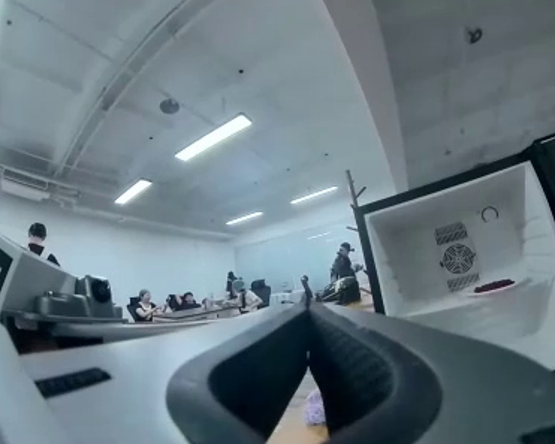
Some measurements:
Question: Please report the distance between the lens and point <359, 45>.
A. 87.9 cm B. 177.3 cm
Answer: A.

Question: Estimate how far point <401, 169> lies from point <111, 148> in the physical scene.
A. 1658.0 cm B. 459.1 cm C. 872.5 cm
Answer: B.

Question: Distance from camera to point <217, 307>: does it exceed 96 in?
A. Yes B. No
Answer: A.

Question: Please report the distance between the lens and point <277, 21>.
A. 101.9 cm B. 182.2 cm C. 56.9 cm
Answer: B.

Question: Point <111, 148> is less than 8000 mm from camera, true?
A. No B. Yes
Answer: B.

